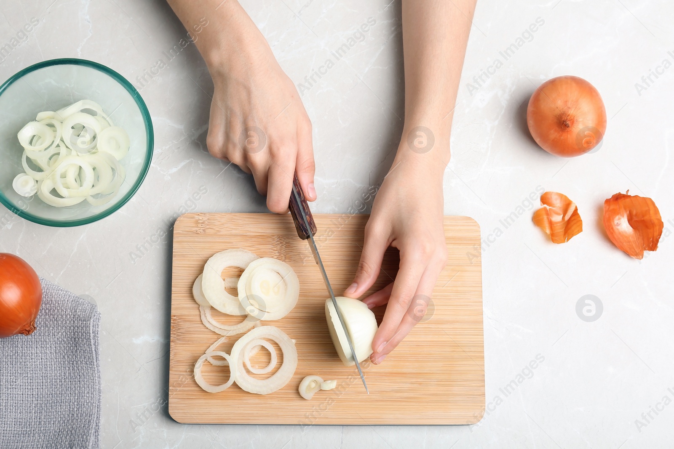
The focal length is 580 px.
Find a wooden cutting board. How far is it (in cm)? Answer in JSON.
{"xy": [392, 383], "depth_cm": 52.2}
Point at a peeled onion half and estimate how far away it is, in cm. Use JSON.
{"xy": [354, 326], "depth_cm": 48.8}
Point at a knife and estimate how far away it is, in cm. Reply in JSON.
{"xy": [307, 235], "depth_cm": 51.2}
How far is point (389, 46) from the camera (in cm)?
58.7
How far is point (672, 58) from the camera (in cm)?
59.7
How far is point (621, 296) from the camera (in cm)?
56.3
